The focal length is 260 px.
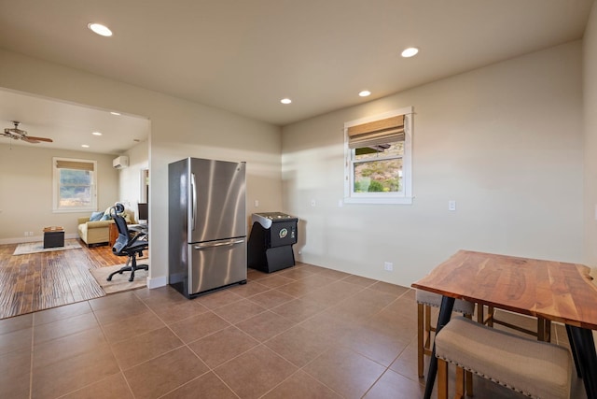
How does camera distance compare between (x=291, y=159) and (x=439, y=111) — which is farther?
(x=291, y=159)

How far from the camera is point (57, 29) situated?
2.17m

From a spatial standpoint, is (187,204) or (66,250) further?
(66,250)

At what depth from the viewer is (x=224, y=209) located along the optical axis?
135 inches

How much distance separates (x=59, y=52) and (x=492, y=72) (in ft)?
14.6

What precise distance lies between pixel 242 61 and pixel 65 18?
4.70ft

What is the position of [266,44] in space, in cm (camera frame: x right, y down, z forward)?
(-30, -146, 241)

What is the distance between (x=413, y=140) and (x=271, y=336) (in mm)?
2855

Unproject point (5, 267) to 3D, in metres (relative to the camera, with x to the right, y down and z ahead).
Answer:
(-5.15, 1.20, 4.49)

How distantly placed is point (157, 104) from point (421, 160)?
142 inches

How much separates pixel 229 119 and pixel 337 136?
1.84 metres

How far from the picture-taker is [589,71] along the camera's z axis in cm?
206

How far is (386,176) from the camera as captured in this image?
12.1ft

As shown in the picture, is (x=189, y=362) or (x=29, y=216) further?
(x=29, y=216)

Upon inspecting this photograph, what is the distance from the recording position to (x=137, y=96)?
331 centimetres

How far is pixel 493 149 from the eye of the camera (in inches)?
108

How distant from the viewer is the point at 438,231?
3.15 m

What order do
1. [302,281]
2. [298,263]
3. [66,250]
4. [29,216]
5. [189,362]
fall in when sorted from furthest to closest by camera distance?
[29,216] → [66,250] → [298,263] → [302,281] → [189,362]

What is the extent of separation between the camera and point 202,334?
7.59 ft

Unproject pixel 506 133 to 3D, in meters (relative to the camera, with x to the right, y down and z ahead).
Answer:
(2.17, -0.69, 2.68)

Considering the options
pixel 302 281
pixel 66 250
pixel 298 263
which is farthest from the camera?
pixel 66 250

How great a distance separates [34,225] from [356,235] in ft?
29.4

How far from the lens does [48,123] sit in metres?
5.12
